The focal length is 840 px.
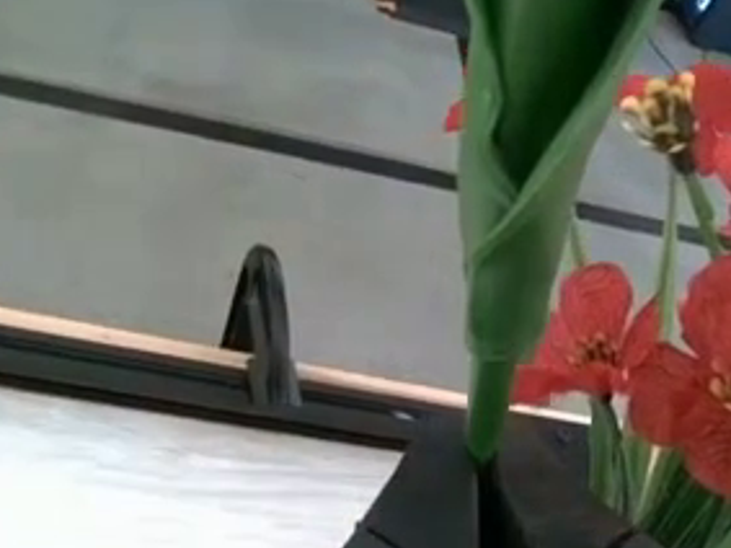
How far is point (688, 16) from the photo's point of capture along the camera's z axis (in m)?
3.113

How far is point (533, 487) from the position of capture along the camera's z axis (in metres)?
0.081

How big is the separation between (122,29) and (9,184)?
2.084ft

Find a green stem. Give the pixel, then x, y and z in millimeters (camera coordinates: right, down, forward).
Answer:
[528, 133], at (17, -14, 86)

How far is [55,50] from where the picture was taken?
6.482 ft

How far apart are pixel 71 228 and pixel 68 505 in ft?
4.405

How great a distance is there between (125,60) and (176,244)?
0.605 m

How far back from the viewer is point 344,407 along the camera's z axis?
1.358ft

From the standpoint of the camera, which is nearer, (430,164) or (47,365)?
(47,365)

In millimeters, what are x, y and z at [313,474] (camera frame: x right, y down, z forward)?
(-25, 97, 398)

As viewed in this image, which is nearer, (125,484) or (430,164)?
(125,484)

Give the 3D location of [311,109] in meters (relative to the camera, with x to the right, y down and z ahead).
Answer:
(-0.132, -0.404, 2.091)

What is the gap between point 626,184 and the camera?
227.5cm

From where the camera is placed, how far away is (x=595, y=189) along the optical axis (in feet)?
7.267

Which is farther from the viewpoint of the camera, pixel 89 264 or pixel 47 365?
pixel 89 264

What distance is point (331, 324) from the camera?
1626mm

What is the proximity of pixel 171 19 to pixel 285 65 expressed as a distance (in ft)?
1.029

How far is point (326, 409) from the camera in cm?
40.9
